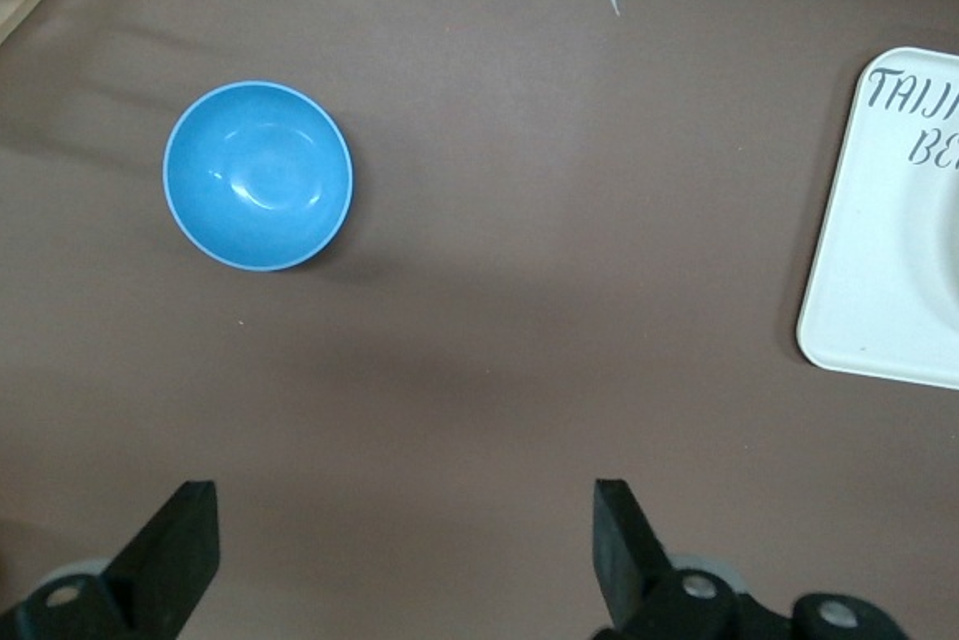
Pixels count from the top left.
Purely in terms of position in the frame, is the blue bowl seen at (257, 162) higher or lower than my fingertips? higher
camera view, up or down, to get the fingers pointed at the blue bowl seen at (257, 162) up
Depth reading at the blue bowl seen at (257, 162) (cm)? 49.2 centimeters
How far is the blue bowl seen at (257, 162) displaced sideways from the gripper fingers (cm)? 13.8 centimeters to the left
